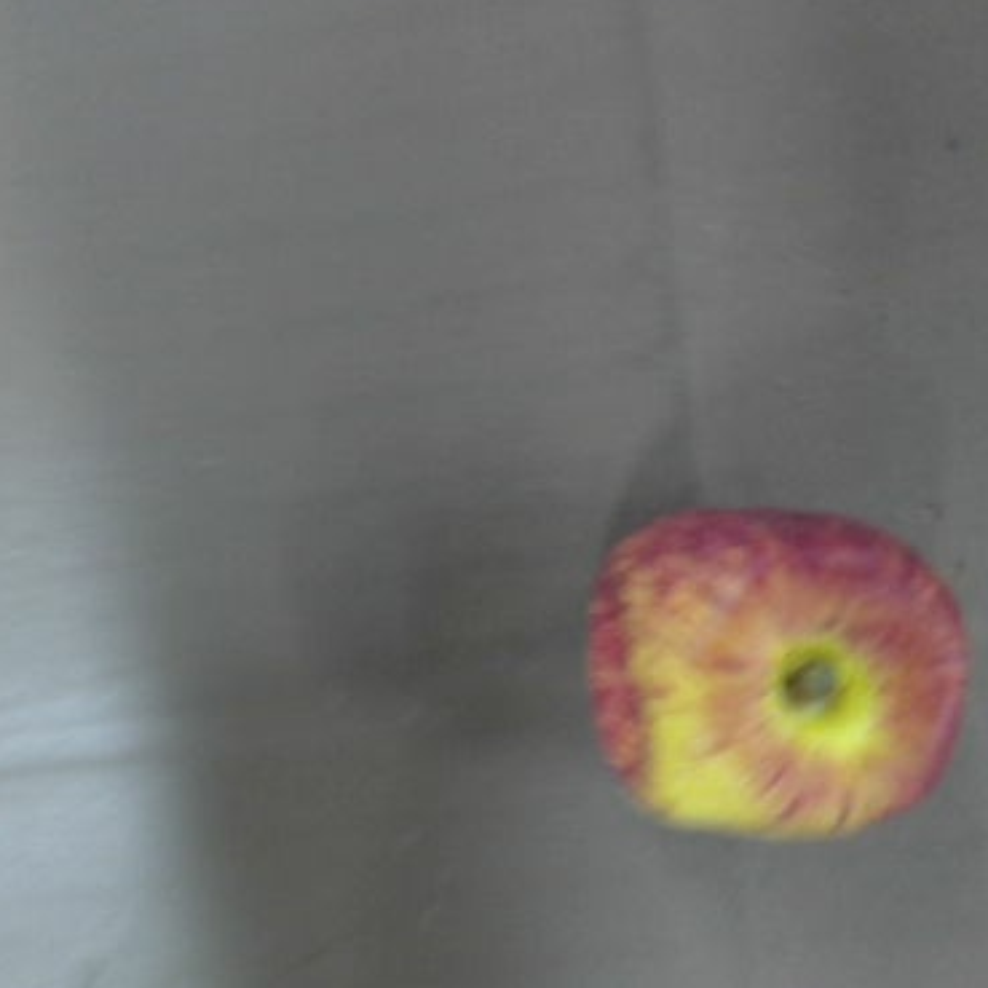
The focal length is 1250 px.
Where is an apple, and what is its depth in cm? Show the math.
Location: (777, 651)
Edge pixels: (590, 673), (965, 673)
Size in the image = 965 - 590 = 375 px
Real size ~ 6.6 cm
Depth = focal length * real size / size in the image = 1250 * 6.6 / 375 = 22.0 cm
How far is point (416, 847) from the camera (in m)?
0.297
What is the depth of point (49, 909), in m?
0.306
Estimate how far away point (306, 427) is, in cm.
27.9
